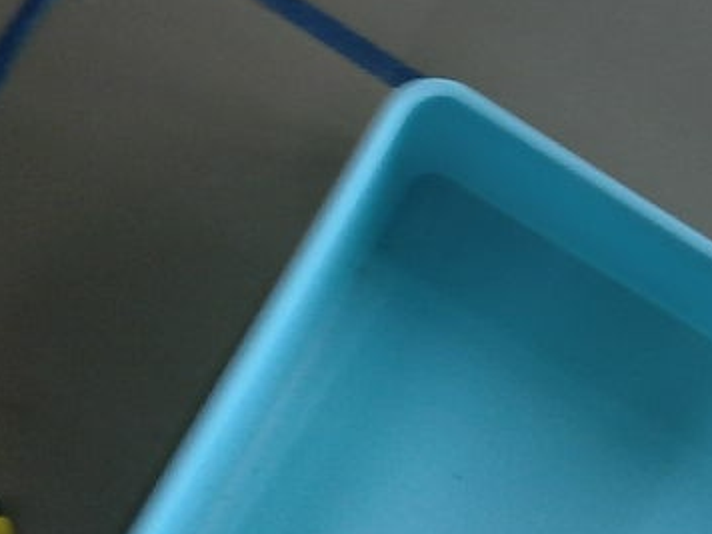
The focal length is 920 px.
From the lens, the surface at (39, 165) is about 0.341 meters away.
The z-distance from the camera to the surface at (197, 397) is 0.337 meters.
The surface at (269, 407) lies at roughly 0.333 meters from the camera.
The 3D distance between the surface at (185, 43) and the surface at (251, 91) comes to 0.029 meters.
